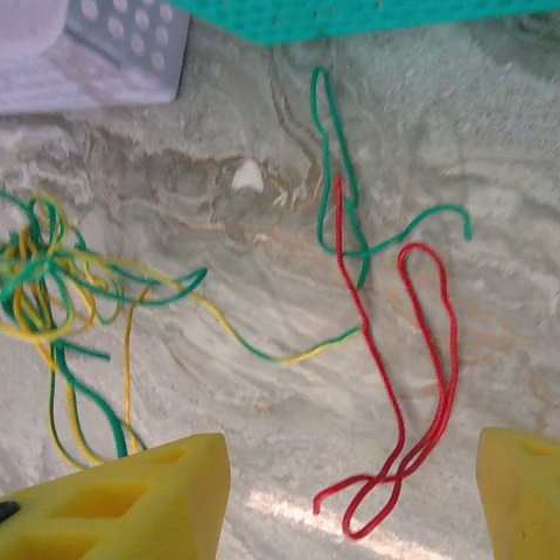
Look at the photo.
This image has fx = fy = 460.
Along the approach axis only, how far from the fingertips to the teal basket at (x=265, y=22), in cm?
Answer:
18.5 cm
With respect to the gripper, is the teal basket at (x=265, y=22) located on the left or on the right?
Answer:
left
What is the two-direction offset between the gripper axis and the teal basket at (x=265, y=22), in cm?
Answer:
4.1 cm left / 9.2 cm up
